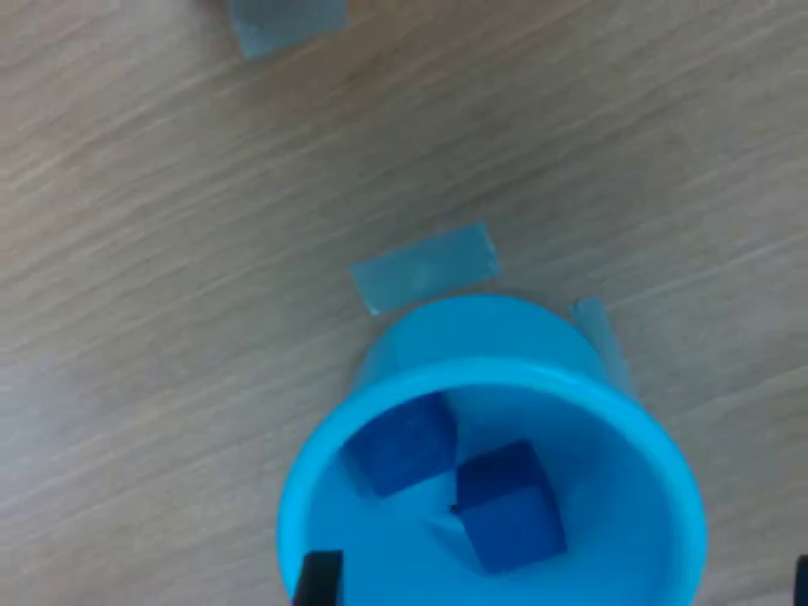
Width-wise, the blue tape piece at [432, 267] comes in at 1.8 cm.
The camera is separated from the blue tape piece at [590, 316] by 23.8 cm.
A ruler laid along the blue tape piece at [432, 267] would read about 4.3 cm.
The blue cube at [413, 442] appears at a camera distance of 22.6 cm.
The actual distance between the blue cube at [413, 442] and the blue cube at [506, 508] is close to 3.3 cm.
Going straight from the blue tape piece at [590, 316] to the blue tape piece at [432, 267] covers 5.1 cm.
